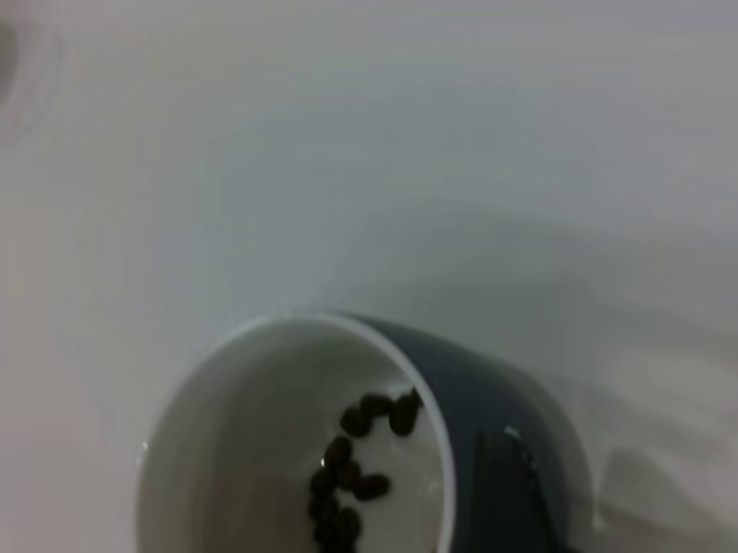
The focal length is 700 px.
(1) From the camera, how far is the spot at pixel (x=288, y=196)? Reply in plain English.
Solution: Roughly 10.5 in.
(2) Roughly how far is the spot at pixel (x=652, y=181) from the spot at pixel (x=495, y=173) in the actual scene? Reply in plain English.
Solution: roughly 1.9 in
(3) camera to the spot at pixel (x=368, y=108) distance pls
Reply in plain English.
Solution: The camera is 10.3 in from the spot at pixel (x=368, y=108).
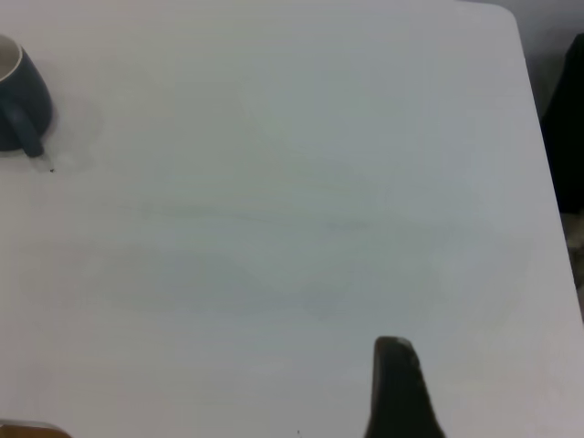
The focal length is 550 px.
(4) From the camera, how far is the spot at pixel (x=140, y=213)? Reply in plain English.
Solution: Roughly 20.9 in.
(5) Roughly how far is the spot at pixel (x=417, y=242) from the grey cup @ (x=17, y=96) in the actual scene? Reply in plain English.
Solution: roughly 15.6 in
(6) camera to the grey cup @ (x=17, y=96) distance pls
Reply in plain English.
Solution: The camera is 20.2 in from the grey cup @ (x=17, y=96).
